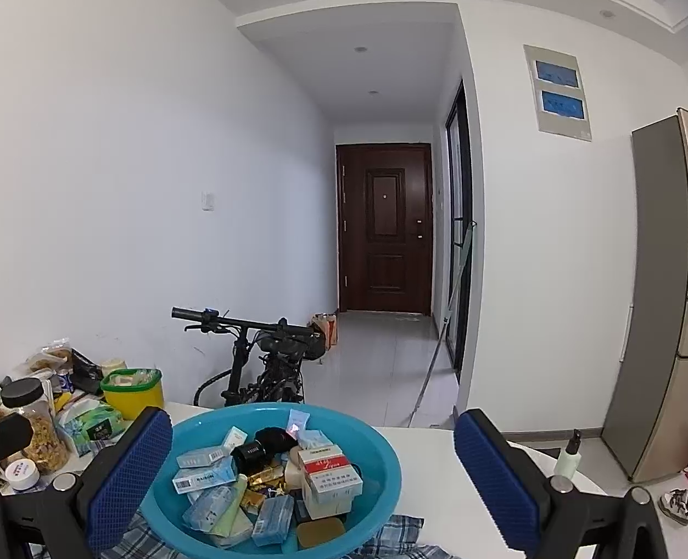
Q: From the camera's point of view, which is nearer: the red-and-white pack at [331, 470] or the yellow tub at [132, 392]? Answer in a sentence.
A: That would be the red-and-white pack.
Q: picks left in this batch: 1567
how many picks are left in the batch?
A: There are 1567 picks left in the batch.
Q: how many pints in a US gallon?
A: 8 pints
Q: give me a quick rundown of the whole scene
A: A white table in a white-walled home holds a basin full of small boxes and packets, with a jar, a tub and other clutter to the left. Behind it are a parked bicycle and a hallway leading to a closed door. A tall grey cabinet or fridge stands at the right edge, and two gripper fingers with blue pads frame the view.
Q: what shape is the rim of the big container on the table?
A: It's round, looking like an oval from this angle.
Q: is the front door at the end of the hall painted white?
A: no, it's dark reddish brown
